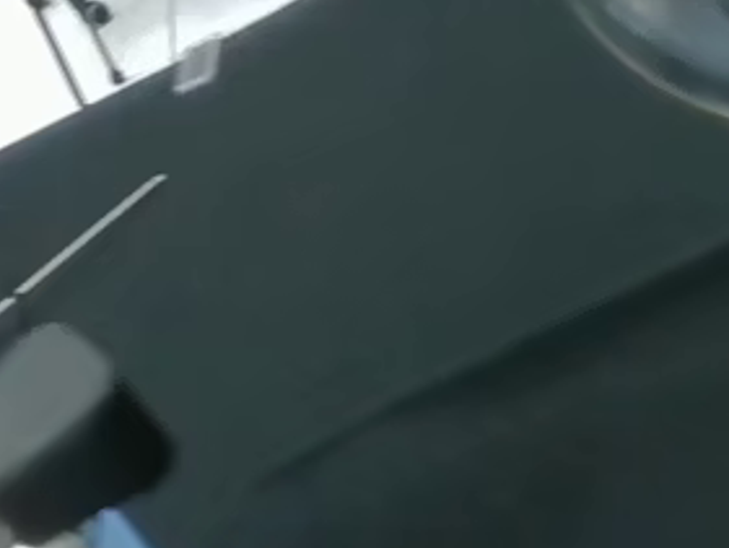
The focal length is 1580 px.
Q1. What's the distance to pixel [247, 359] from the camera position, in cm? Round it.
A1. 49 centimetres

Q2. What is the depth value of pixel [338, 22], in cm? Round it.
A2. 68 centimetres

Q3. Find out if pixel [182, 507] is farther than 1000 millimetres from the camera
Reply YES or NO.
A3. NO

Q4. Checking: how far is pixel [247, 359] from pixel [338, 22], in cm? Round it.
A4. 23 centimetres

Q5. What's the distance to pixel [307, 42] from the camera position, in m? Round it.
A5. 0.68 metres

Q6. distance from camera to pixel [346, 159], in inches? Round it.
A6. 22 inches

